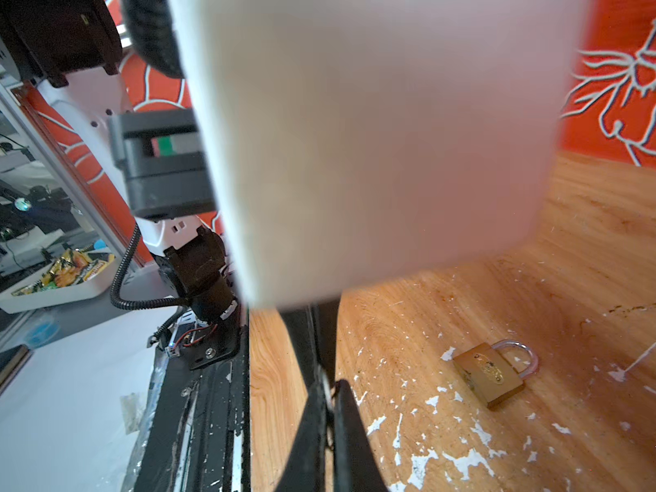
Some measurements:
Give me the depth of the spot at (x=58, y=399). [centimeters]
42.2 cm
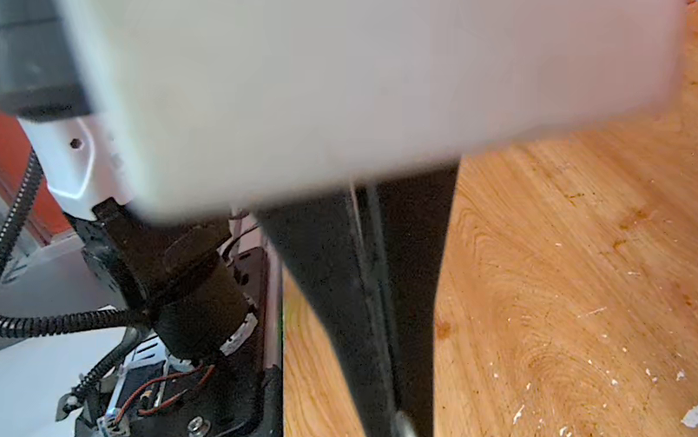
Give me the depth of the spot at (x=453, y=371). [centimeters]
38.7 cm
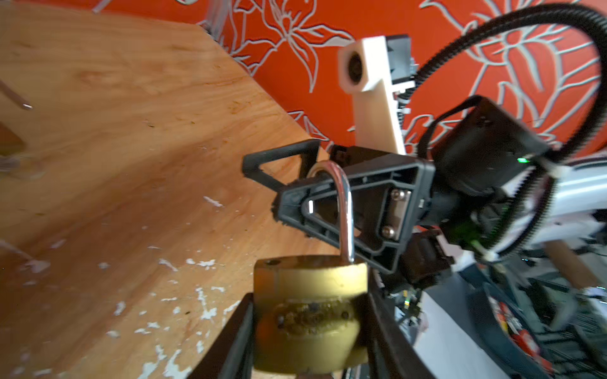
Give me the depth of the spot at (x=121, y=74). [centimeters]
36.2 cm
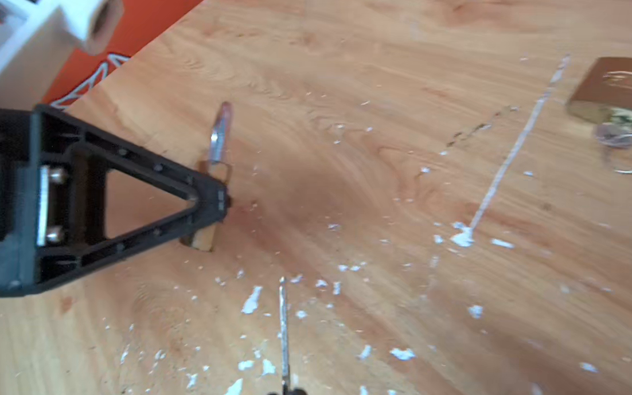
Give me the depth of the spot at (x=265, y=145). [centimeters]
35.7 cm
